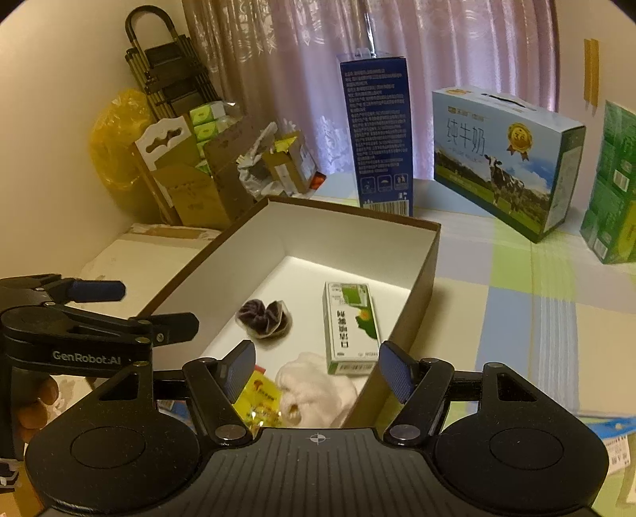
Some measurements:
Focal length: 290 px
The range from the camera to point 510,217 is 43.4 centimetres.
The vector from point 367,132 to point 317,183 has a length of 76.3 centimetres.
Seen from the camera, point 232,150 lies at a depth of 108.8 centimetres.
